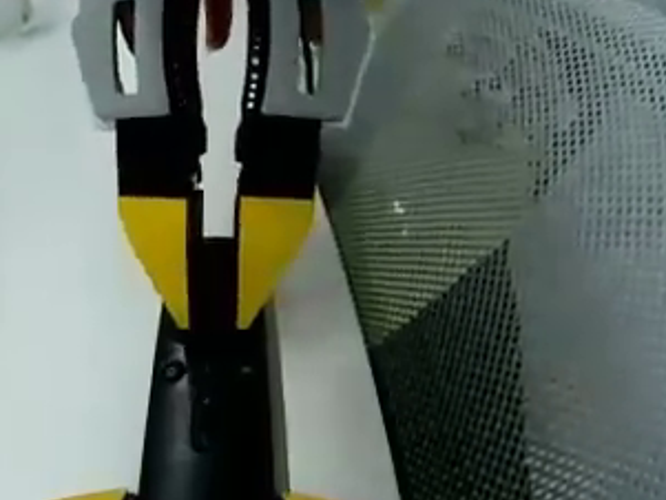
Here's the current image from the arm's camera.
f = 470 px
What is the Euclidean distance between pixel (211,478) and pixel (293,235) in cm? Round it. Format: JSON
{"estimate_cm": 7}
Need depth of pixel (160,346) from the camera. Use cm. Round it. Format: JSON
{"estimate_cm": 14}
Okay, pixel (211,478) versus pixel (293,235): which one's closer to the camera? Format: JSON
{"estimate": "pixel (211,478)"}
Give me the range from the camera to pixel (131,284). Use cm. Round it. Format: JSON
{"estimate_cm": 18}
